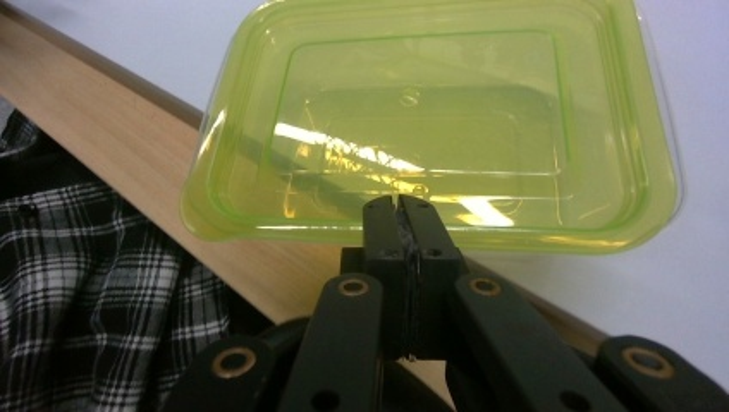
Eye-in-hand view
In camera coordinates, the shirt sleeve at (78, 284) has a depth of 10.2 inches.
Relative to the camera, the surface at (67, 38) sits at a depth of 10.6 inches.
The depth of the surface at (315, 105) is 8.2 inches.
The depth of the surface at (404, 335) is 3.1 inches.
Of the surface at (666, 285) and the surface at (609, 76), the shallower in depth is the surface at (666, 285).
The distance separating the surface at (315, 105) and the shirt sleeve at (78, 284) is roughly 8.4 inches.
Along the camera's viewing axis, the surface at (363, 193) is 7.3 inches out.
The straight-line distance between the surface at (234, 266) and the surface at (609, 76) is 8.4 inches.
